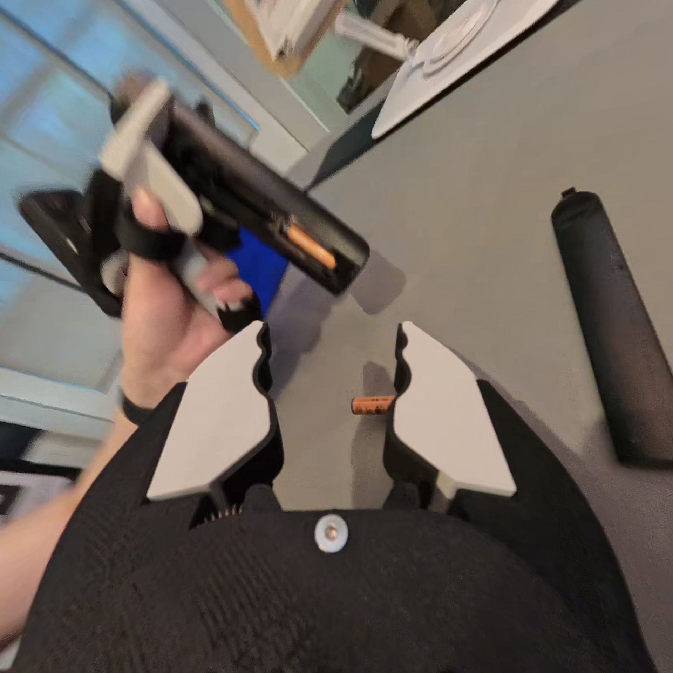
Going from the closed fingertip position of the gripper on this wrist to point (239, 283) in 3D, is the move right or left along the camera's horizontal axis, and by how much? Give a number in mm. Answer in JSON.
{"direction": "left", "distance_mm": 73}

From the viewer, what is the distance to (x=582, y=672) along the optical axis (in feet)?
0.120

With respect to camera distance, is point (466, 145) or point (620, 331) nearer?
point (620, 331)

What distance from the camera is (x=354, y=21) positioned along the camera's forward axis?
1.039 ft

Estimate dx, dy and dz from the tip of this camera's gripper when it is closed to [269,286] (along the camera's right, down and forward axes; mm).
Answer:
(-95, -66, 262)

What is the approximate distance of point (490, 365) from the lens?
0.143 metres

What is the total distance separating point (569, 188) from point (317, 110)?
3672mm

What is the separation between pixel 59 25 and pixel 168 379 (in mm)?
3632

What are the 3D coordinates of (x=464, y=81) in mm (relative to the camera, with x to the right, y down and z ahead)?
(127, -254, 281)

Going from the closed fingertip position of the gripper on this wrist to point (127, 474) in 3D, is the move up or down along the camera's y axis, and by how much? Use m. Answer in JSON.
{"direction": "down", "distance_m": 0.038}

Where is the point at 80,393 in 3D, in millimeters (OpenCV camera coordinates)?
(-2015, 445, 2218)

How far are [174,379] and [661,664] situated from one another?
0.255 metres

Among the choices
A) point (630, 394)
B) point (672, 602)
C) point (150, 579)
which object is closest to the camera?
point (150, 579)

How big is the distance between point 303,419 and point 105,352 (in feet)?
9.293

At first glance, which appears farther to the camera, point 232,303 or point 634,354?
point 232,303

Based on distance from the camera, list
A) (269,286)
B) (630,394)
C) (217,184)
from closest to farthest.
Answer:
(630,394), (217,184), (269,286)

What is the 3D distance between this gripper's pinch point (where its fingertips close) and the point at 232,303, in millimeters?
106

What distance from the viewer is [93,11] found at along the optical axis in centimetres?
223.1

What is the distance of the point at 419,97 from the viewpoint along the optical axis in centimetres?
33.3

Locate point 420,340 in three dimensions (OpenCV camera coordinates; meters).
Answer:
(0.033, 0.001, 0.110)

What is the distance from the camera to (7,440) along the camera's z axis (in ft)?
3.239

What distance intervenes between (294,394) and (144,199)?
0.589ft

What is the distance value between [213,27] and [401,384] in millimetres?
3671

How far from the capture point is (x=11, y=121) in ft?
6.583

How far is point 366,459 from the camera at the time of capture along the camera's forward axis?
6.78 inches

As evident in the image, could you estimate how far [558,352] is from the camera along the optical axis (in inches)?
4.86

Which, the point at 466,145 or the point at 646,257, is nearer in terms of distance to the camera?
the point at 646,257
